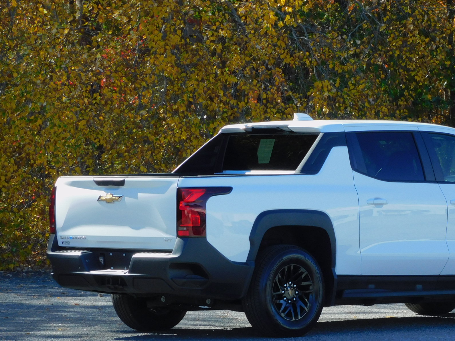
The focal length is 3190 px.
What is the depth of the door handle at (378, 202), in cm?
2865.2
